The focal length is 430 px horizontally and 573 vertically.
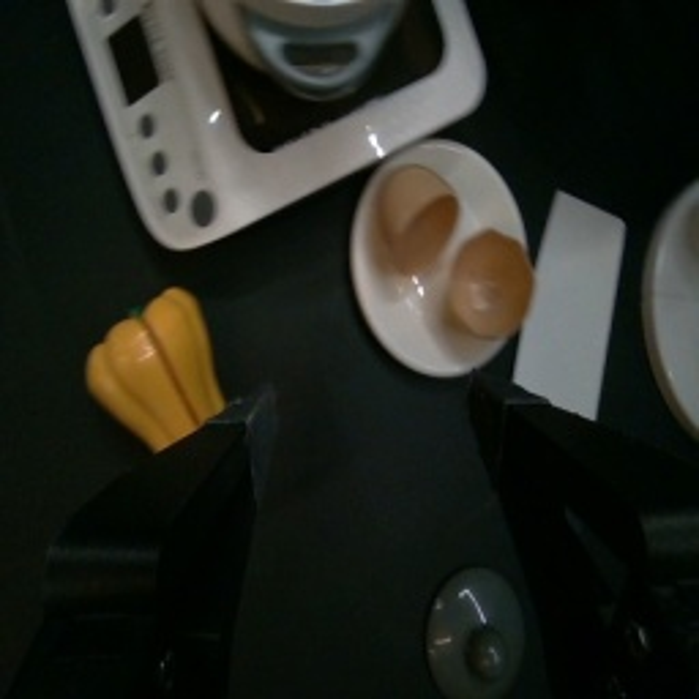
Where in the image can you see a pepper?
[154, 375]

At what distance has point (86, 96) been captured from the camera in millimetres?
224

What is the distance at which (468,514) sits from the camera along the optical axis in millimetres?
231

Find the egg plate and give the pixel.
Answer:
[438,255]

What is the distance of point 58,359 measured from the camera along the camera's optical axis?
8.31 inches

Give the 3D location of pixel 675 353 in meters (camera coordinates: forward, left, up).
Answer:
(0.244, -0.186, -0.003)

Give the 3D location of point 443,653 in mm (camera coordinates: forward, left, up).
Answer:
(222, -48, -120)

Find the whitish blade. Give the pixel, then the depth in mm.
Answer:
(574, 304), 244 mm

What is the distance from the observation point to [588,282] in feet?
0.810

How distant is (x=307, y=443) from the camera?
22.4 centimetres

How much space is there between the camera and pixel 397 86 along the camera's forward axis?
0.207m

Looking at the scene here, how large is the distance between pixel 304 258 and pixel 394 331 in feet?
0.186

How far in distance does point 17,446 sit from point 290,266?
0.148 m

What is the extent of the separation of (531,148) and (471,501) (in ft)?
0.514

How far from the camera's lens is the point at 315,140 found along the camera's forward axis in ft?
0.657

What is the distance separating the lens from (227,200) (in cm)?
19.5

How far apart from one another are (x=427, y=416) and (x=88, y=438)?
0.172 m
